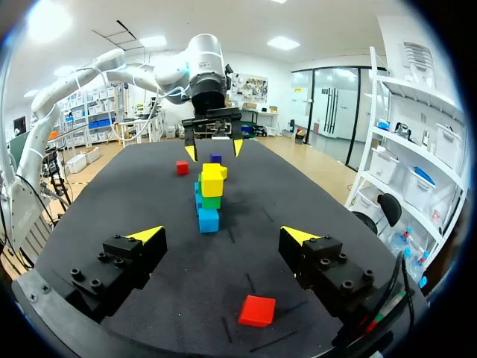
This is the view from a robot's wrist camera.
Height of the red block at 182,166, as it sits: 2.8 centimeters
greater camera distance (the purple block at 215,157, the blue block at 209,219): the purple block
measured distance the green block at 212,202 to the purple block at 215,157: 26.6 centimeters
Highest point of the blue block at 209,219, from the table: 3.0 centimeters
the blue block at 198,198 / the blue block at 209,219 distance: 6.1 centimeters
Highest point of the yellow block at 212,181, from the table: 8.9 centimeters
